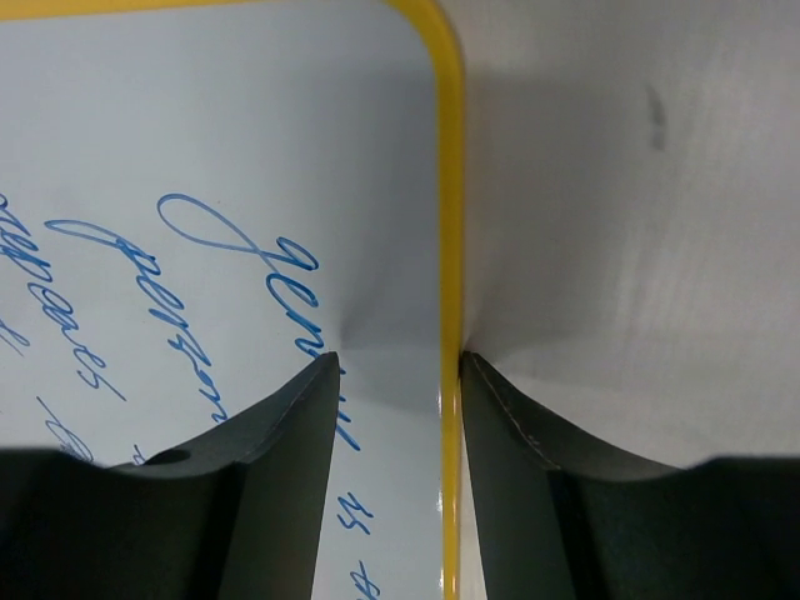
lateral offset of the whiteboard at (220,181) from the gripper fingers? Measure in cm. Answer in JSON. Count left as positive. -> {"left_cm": 5.3}
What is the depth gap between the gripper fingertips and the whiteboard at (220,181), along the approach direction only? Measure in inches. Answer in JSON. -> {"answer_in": 1.6}
